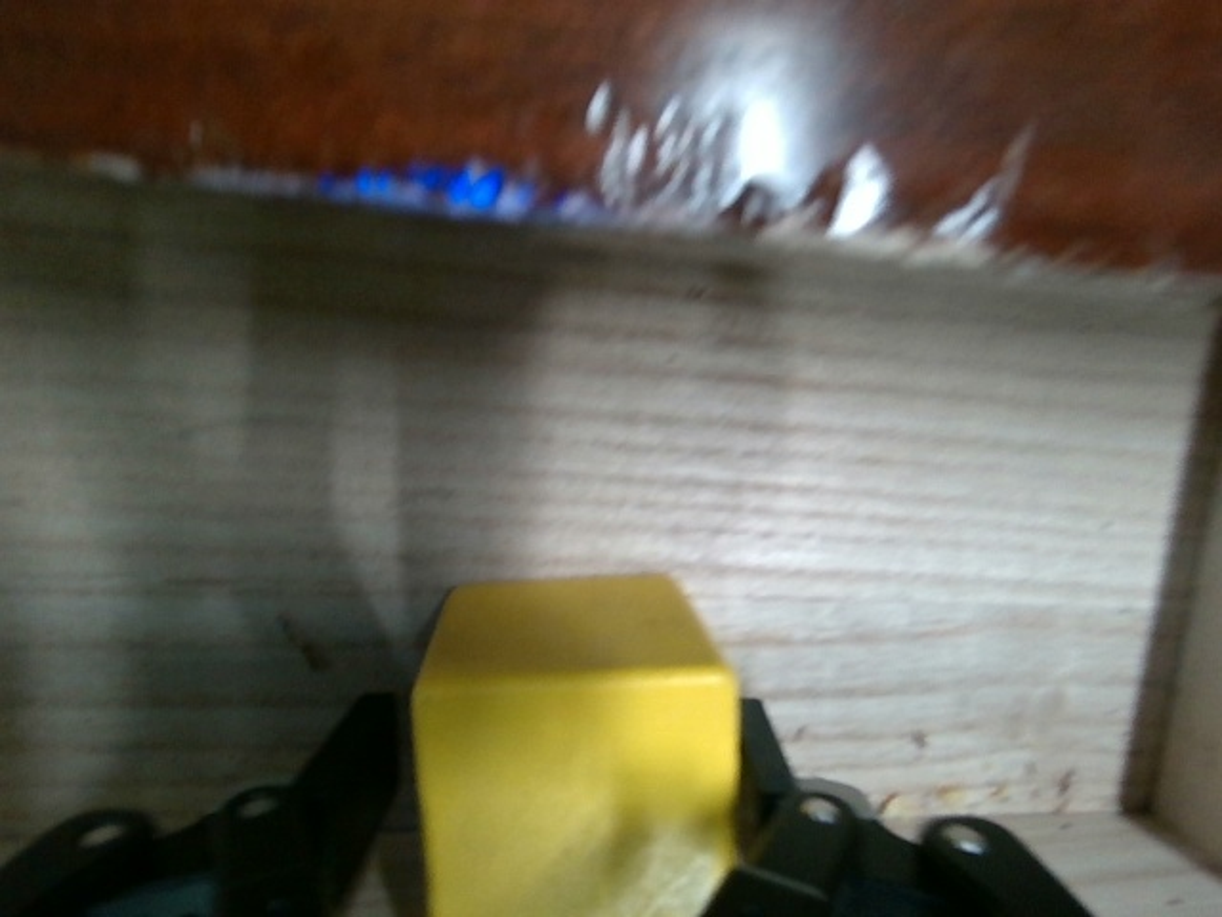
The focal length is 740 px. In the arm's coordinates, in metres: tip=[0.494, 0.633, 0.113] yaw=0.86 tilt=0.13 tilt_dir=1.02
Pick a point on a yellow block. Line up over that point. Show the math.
Yellow block: pixel (575, 702)
Going straight down, the gripper lands at: (567, 730)
Offset right in the image: about -0.002 m
Offset up in the image: about 0.026 m
Image right, in the arm's axes = (cos(yaw), sin(yaw)) = (cos(0.86), sin(0.86)) = (0.652, 0.758)
Image up, in the arm's axes = (-sin(yaw), cos(yaw)) = (-0.758, 0.652)
Move = offset right * image right + offset up * image up = -0.002 * (0.652, 0.758) + 0.026 * (-0.758, 0.652) = (-0.021, 0.015) m
New position = tip + move = (0.494, 0.633) + (-0.021, 0.015) = (0.473, 0.648) m
Distance to move = sqrt((-0.021)^2 + 0.015^2) = 0.026 m
Lined up before moving (within 0.02 m)? 0.026 >= 0.02, so no
